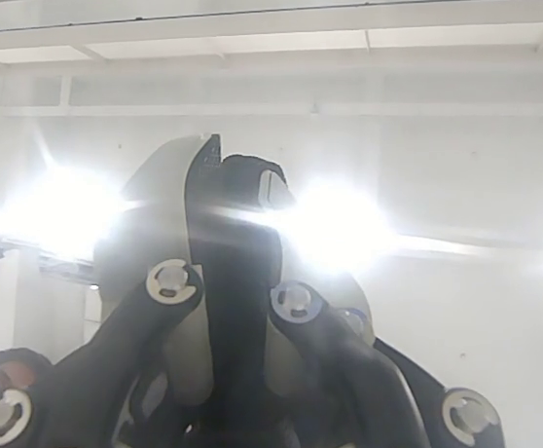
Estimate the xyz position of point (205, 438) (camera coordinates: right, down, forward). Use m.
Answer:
(-0.015, 0.049, 0.109)

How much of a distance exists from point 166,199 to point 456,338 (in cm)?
435.2

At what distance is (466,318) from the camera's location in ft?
13.365

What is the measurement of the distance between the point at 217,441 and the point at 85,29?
21.256 ft

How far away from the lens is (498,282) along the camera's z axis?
13.249ft

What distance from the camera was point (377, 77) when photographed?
5119 mm

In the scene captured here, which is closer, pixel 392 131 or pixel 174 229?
pixel 174 229

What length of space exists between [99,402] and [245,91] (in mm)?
5793

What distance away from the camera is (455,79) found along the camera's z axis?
15.715 feet

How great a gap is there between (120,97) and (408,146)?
3819 mm

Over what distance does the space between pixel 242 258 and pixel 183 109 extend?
6.030 meters

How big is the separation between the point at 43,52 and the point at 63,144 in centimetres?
130.5

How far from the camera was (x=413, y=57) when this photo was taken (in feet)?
16.195

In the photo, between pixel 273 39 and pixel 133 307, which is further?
pixel 273 39

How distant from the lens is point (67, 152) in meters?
6.446

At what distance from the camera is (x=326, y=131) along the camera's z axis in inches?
211.59

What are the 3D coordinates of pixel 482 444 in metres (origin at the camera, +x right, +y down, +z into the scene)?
(0.032, 0.034, 0.074)

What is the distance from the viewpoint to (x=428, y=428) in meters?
0.077

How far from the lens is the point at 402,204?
4.829 metres

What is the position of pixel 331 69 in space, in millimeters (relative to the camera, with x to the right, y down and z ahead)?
(696, -1784, 5310)
